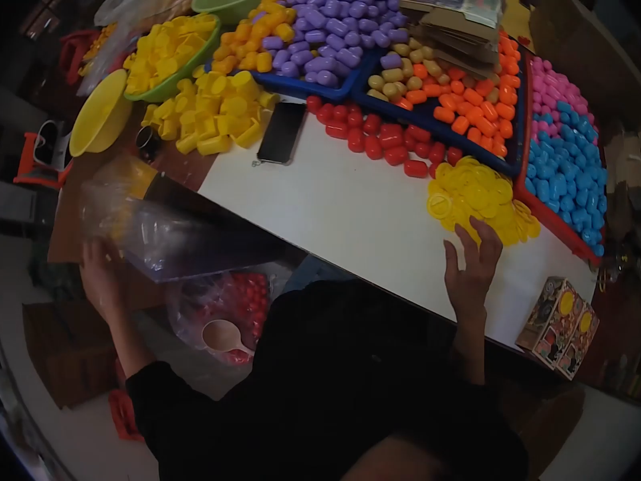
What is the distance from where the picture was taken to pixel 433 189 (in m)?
0.436

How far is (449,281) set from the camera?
0.306 meters

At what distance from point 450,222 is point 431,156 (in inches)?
5.37

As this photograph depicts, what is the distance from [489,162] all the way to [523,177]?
0.081m

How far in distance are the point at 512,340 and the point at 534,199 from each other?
1.026 ft

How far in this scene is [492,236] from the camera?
0.871ft

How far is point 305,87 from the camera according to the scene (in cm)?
41.8

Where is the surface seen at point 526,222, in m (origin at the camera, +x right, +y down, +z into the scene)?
(0.443, -0.039, 0.393)

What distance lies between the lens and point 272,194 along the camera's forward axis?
481 millimetres

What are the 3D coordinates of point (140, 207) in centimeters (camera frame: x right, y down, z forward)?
(-44.1, -8.1, 48.3)

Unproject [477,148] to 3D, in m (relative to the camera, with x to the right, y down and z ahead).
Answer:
(0.307, -0.181, 0.388)

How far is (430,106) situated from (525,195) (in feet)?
0.953

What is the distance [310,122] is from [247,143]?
0.141 metres

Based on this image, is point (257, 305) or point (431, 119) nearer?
point (431, 119)

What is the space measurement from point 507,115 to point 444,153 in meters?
0.194

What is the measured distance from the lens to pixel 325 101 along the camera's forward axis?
44.2cm

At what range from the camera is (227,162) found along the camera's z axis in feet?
1.605

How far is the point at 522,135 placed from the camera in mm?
354

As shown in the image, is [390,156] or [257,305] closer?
[390,156]

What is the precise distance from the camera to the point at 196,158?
0.507m
